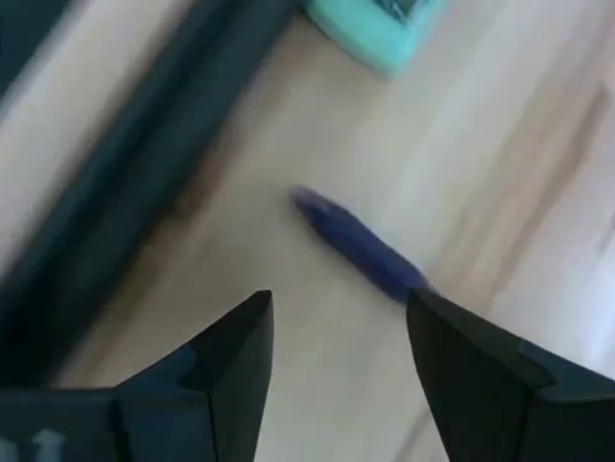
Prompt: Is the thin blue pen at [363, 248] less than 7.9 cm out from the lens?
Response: Nope

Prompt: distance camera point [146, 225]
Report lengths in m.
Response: Approximately 0.087 m

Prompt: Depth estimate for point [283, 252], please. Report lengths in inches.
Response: Approximately 4.1 in

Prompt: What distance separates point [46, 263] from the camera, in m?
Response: Approximately 0.080 m

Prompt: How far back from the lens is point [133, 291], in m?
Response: Approximately 0.096 m

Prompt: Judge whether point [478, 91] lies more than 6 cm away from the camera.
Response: Yep

